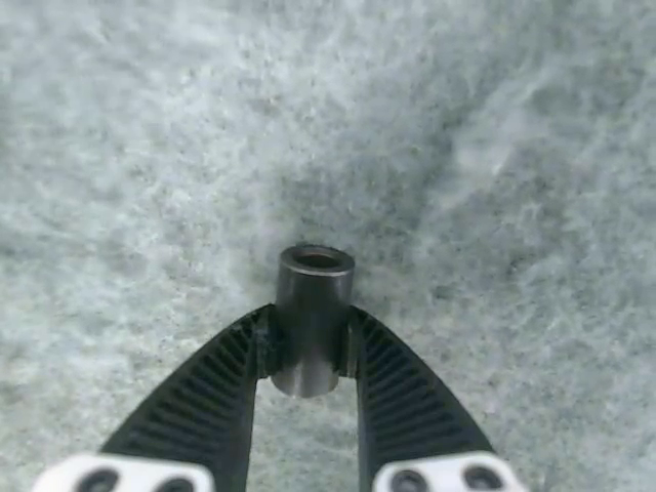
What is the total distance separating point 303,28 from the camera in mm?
108

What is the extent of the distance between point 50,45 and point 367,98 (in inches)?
3.00

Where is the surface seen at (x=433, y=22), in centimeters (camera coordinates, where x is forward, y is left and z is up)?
(10.7, -2.2, 5.2)

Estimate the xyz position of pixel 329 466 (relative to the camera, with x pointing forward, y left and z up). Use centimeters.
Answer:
(14.6, 0.3, -6.9)

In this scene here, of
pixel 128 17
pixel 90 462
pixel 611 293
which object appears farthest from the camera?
pixel 611 293

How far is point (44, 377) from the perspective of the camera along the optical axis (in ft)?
0.449

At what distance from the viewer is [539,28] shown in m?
0.107

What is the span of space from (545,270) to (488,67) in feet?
0.182

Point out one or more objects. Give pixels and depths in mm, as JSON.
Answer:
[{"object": "dark sleeve", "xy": [314, 297], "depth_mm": 109}]

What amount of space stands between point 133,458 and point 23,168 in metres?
0.084

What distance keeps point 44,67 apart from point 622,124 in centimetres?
14.1

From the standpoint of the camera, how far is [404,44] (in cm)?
10.9

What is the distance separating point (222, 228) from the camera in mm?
124

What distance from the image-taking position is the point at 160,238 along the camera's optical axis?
0.125m

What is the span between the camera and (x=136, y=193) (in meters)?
0.121

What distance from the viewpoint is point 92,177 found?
119mm

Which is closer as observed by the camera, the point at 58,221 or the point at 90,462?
the point at 90,462
